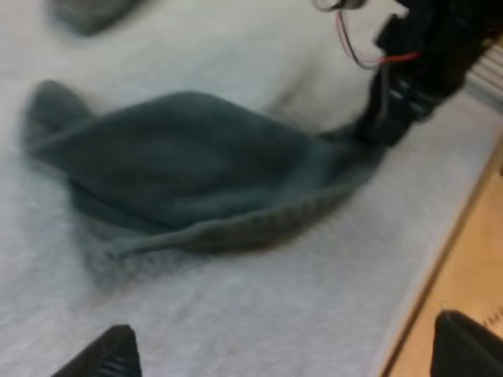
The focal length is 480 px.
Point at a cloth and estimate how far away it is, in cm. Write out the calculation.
Pixel: (191, 170)
Endpoints: (49, 163), (357, 187)
Span in pixels = sqrt((357 - 49)**2 + (187 - 163)**2) = 309 px
Actual span ~ 25.5 cm
Distance from the camera = focal length * actual span / span in pixels = 480 * 25.5 / 309 = 39.6 cm
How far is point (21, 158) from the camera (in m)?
0.377
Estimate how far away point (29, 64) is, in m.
0.419
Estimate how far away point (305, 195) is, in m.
0.400
